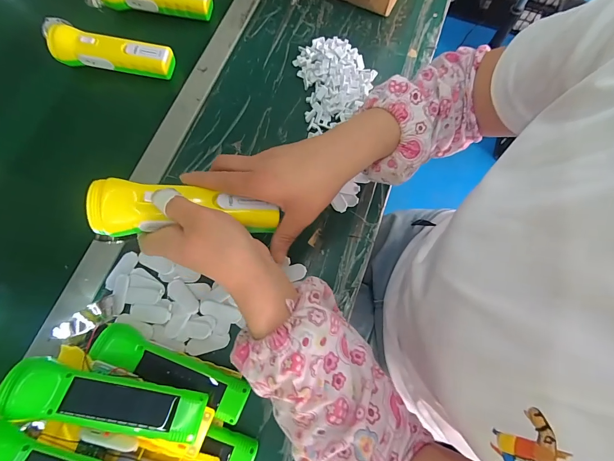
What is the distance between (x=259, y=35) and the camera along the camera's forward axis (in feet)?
1.645

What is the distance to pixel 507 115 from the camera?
1.023 feet

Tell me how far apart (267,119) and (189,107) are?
11.8 centimetres

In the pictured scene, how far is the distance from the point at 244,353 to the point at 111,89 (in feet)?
1.616

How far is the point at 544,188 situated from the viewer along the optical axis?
0.216 metres

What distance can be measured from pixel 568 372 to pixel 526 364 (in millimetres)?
23

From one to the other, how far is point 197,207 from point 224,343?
188 mm

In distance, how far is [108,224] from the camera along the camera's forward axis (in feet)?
0.901

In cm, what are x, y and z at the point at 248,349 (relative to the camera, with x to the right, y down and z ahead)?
(-4.7, 9.7, 25.5)

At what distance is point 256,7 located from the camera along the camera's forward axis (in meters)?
0.517

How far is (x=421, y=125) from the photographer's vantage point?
1.014ft

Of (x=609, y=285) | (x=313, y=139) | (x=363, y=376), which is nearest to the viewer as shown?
(x=609, y=285)

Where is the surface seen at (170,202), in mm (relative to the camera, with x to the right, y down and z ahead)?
(-112, -23, 257)

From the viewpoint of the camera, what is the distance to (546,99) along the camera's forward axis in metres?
0.253

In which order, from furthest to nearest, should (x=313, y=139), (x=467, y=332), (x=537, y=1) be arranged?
(x=537, y=1) → (x=313, y=139) → (x=467, y=332)

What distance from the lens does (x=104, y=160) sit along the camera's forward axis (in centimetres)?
51.9

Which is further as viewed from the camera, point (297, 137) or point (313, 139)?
point (297, 137)

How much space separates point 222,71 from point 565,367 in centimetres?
52.2

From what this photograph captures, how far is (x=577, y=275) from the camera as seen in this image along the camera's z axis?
182 mm

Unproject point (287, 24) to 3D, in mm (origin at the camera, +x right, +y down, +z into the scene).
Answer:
(-32, -335, 511)

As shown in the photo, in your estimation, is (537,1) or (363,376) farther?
(537,1)

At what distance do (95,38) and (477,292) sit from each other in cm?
58.0

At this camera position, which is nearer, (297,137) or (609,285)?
(609,285)
